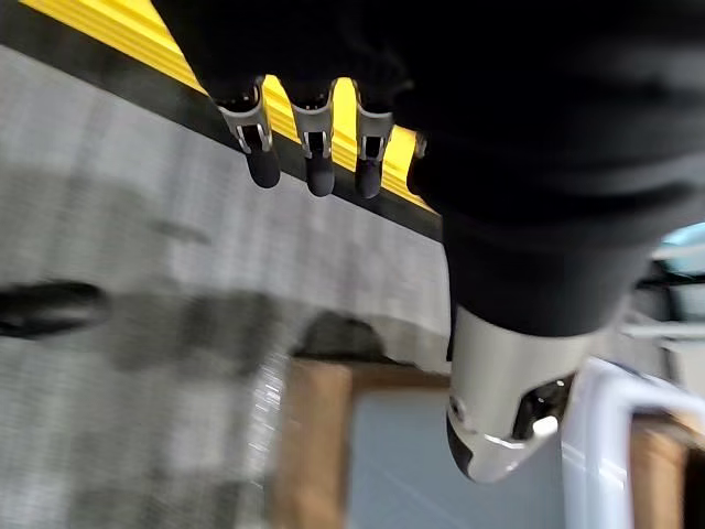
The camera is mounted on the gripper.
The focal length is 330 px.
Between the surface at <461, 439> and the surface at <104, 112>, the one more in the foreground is the surface at <461, 439>.
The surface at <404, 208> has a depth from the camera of 802 mm.
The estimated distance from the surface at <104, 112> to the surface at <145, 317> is 299 mm.
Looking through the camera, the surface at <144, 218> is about 495 mm away.
